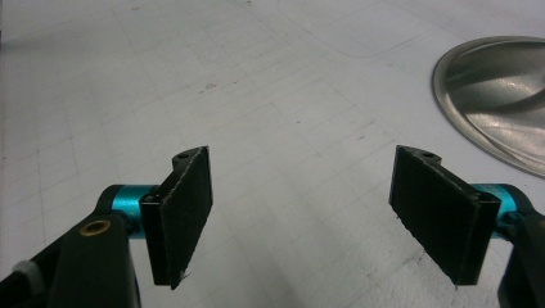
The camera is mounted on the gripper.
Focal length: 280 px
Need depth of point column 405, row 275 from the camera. 13.4 cm.
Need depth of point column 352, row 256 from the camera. 14.1 cm.
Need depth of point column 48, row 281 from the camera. 6.1 cm.
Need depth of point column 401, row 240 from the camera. 14.4 cm.
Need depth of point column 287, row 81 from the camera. 22.7 cm.
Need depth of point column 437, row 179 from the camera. 7.9 cm.
